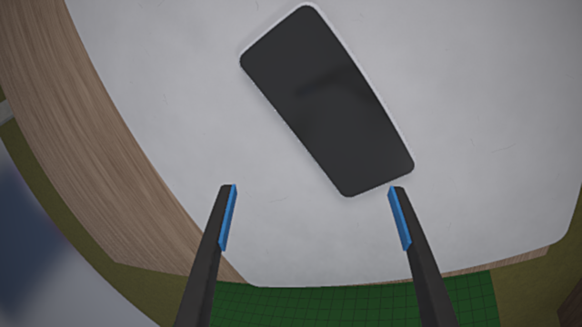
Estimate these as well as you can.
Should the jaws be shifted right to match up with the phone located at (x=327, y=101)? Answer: Yes
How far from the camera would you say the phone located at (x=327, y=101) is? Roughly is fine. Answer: It's 17 centimetres away.
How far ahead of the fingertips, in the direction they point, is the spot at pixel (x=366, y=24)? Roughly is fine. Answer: Close to 7 centimetres.
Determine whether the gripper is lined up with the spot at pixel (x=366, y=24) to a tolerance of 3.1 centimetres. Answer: No
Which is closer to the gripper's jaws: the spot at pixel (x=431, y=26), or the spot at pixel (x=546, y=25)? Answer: The spot at pixel (x=431, y=26) is the closer one.
